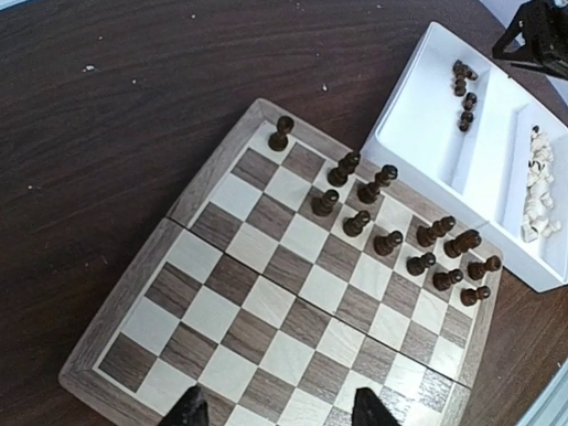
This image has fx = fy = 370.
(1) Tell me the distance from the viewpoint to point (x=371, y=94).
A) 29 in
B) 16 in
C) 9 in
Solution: B
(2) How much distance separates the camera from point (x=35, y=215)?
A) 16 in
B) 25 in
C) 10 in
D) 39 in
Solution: C
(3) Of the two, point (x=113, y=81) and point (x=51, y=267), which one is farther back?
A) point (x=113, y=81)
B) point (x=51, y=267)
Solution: A
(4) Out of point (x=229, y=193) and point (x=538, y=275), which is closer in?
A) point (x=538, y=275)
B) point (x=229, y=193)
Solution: B
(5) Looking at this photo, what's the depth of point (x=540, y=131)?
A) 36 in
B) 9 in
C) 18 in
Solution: C
